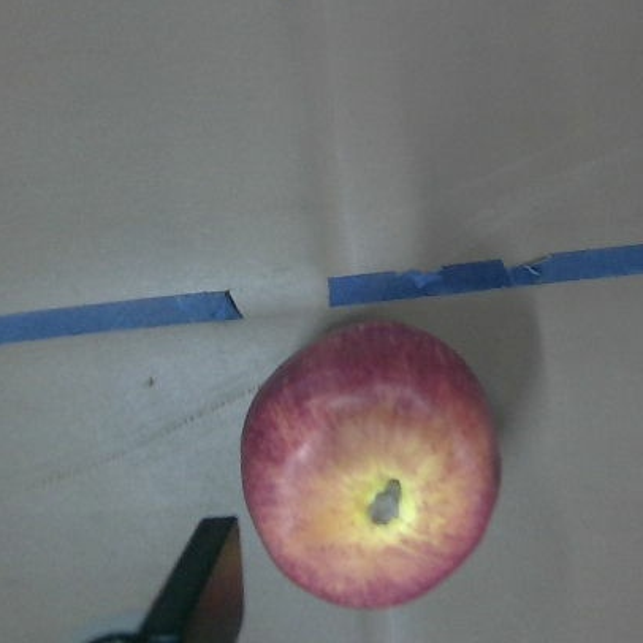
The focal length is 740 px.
Give me the depth of the red apple seen at (372, 461).
About 19.0 centimeters
For my lab report, what is the width of the red apple seen at (372, 461)?
About 7.1 centimeters
